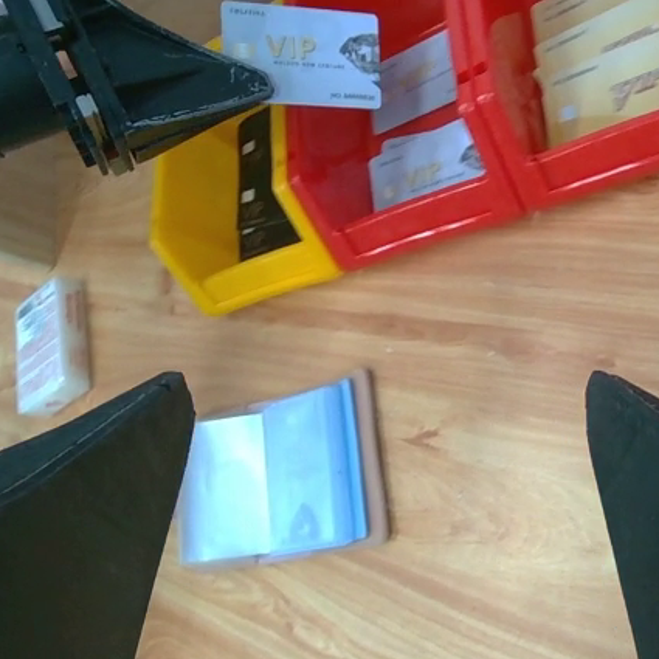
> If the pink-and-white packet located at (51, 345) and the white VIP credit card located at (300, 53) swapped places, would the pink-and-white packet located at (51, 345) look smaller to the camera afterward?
no
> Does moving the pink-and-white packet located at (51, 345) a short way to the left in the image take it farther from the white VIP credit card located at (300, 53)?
yes
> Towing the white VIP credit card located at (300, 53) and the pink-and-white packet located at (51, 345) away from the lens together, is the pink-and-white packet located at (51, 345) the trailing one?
no
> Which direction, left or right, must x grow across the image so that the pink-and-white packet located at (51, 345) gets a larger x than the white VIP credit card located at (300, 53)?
left
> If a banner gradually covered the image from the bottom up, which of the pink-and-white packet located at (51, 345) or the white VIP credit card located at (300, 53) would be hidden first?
the pink-and-white packet
